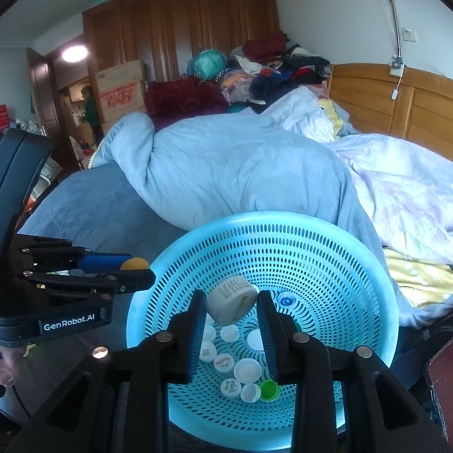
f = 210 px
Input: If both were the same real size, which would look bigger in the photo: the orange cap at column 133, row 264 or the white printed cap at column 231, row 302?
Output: The white printed cap
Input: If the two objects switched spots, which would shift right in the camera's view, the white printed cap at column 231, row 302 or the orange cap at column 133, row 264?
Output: The orange cap
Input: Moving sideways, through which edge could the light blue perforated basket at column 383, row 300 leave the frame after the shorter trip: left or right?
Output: Right
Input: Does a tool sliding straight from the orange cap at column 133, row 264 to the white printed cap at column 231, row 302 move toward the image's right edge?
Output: Yes
